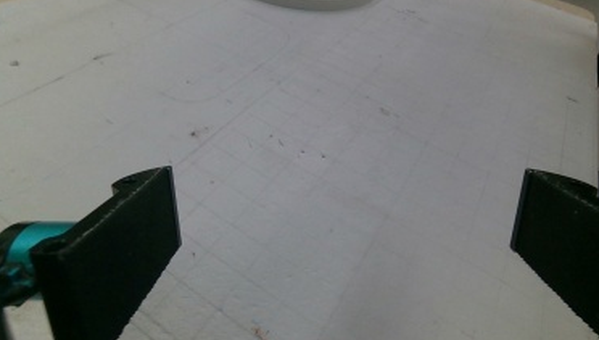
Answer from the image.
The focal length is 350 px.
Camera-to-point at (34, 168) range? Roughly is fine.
Roughly 21 cm
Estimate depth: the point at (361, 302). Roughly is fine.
Roughly 18 cm
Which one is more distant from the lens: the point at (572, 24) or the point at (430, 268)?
The point at (572, 24)
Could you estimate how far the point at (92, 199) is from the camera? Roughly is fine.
Roughly 20 cm
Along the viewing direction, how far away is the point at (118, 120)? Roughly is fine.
Roughly 24 cm
